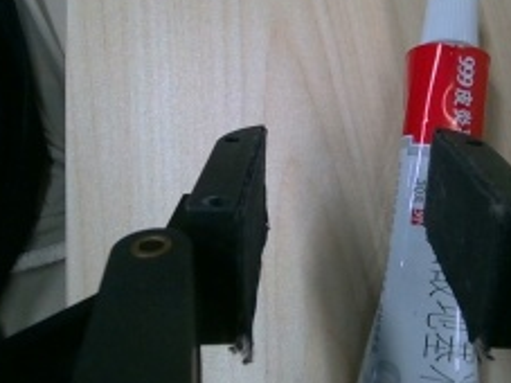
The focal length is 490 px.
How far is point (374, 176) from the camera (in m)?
0.134
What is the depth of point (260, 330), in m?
0.127
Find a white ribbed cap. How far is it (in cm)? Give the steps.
Position in the image: (449, 7)
Opposite edges: (426, 15), (476, 15)
Size in the image = 476 − 426 = 50 px
True size ≈ 1.3 cm
Depth = focal length × true size / size in the image = 490 × 1.3 / 50 = 12.7 cm
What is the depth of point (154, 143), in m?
0.146
